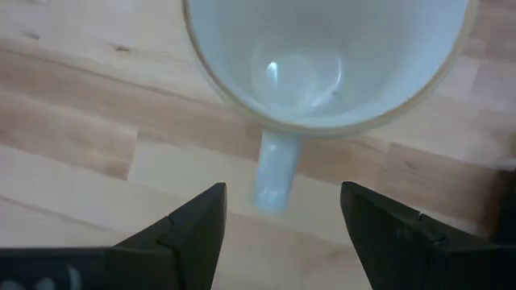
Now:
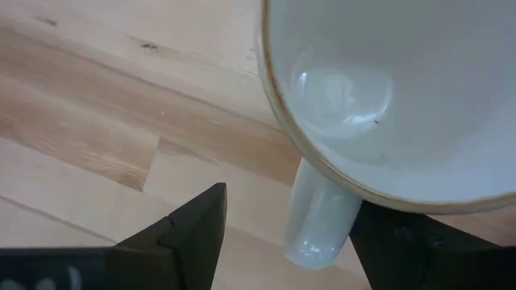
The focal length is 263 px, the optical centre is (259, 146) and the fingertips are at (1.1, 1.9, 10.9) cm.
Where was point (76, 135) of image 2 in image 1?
[65, 135]
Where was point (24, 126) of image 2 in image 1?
[19, 132]
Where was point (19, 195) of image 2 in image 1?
[17, 194]
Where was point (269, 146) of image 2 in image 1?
[234, 127]
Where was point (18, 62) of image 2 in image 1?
[9, 75]
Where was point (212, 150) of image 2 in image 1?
[184, 136]
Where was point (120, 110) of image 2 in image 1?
[101, 109]
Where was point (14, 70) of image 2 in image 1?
[6, 82]
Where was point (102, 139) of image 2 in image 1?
[88, 136]
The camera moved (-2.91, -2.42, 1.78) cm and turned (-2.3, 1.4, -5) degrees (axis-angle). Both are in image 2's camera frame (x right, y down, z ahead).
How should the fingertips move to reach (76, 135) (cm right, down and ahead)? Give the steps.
Same point in image 1: (65, 135)
Lens distortion: small
Corrected for the turn = (65, 135) rotated by (2.3, -1.4, 5) degrees = (56, 107)
Parallax in y = 107 - 135 = -28 px
Pixels from centre = 107 - 146 = -39 px
Depth = (focal length · move down - pixels from centre · move ahead) / parallax = (263 · (-2.42) - (-39) · 1.78) / (-28) = (-636.46 - (-69.42)) / (-28) = -567.04 / (-28) = 20.3 cm
Right of the camera ≈ -14.3 cm
Down from the camera ≈ -0.8 cm
Offset = (right, down, depth) - fingertips = (-14.3, -0.8, 20.3) - (1.1, 1.9, 10.9) = (-15.4, -2.7, 9.4) cm
Between the fingers? no
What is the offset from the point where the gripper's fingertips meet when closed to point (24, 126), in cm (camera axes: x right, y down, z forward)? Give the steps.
Same point in image 1: (19, 132)
Lens distortion: small
Corrected for the turn = (19, 132) rotated by (2.3, -1.4, 5) degrees = (8, 99)
Parallax in y = 99 - 126 = -27 px
Pixels from centre = 99 - 146 = -47 px
Depth = (focal length · move down - pixels from centre · move ahead) / parallax = (263 · (-2.42) - (-47) · 1.78) / (-27) = (-636.46 - (-83.66)) / (-27) = -552.8 / (-27) = 20.5 cm
Right of the camera ≈ -18.5 cm
Down from the camera ≈ -1.5 cm
Offset = (right, down, depth) - fingertips = (-18.5, -1.5, 20.5) - (1.1, 1.9, 10.9) = (-19.6, -3.4, 9.6) cm
Between the fingers? no
